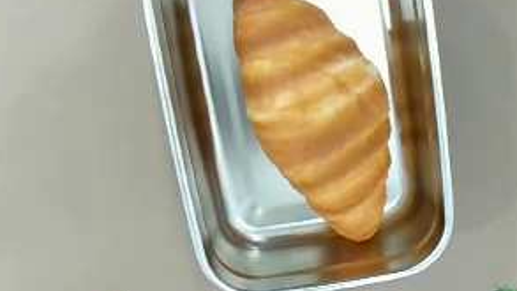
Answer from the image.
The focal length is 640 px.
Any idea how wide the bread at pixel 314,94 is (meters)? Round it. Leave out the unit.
0.07
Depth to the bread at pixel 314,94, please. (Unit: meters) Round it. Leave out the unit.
0.30
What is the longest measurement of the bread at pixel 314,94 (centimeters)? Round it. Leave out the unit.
12
